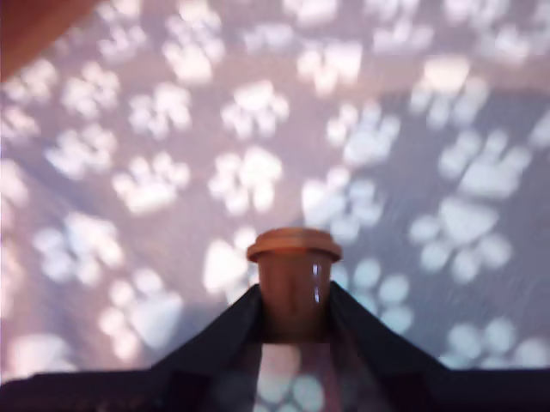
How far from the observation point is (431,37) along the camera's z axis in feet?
0.66

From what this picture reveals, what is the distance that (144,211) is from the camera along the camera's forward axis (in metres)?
0.17

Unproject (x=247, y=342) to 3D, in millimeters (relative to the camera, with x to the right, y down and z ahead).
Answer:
(-7, 36, 102)

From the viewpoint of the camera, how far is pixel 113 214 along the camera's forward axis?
0.17 meters

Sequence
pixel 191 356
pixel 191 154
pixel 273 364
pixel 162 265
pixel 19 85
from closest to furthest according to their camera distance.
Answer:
1. pixel 191 356
2. pixel 273 364
3. pixel 162 265
4. pixel 191 154
5. pixel 19 85

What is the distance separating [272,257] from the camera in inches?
4.45

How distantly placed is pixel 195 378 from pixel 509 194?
0.14 m

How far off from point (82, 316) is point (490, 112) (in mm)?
190

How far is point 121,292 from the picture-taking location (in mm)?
155

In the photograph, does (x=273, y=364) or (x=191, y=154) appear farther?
(x=191, y=154)

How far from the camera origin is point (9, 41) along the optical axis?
0.847 ft

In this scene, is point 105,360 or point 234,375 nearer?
point 234,375

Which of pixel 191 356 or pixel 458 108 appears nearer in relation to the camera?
pixel 191 356

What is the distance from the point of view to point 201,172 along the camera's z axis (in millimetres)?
180

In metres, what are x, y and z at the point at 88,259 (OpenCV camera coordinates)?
(-0.077, 0.022, 0.163)

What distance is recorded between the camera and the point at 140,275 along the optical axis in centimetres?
15.8

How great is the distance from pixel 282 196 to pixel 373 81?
2.87 inches

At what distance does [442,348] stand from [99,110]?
195 millimetres

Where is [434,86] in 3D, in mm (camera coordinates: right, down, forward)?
(74, -56, 182)

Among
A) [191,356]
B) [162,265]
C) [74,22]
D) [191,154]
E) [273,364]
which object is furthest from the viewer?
[74,22]

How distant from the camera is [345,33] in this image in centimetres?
21.2

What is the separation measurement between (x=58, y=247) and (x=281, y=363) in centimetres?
10.5

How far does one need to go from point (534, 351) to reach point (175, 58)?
0.21 m
